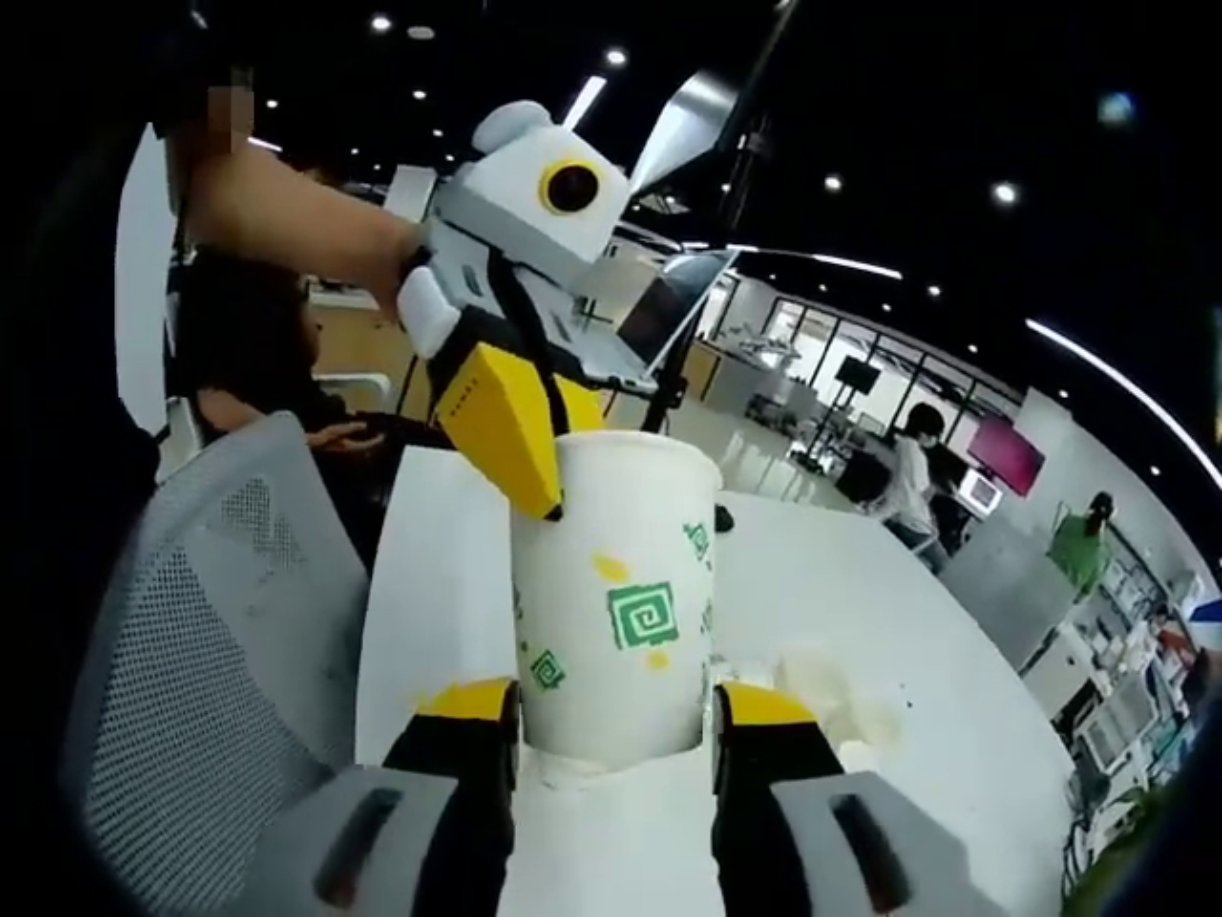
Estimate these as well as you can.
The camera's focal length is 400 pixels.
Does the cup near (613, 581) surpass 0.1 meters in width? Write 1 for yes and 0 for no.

0

